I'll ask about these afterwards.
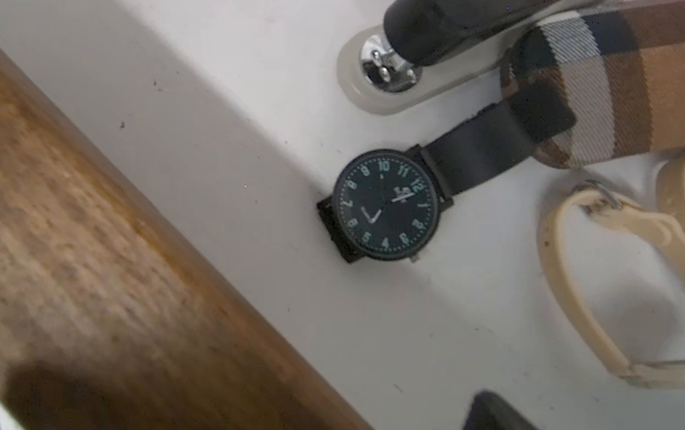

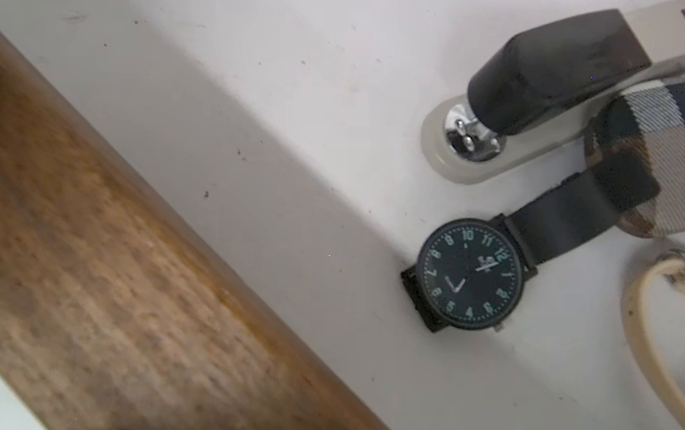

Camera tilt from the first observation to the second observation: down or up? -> Up.
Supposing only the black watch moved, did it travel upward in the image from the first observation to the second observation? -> No.
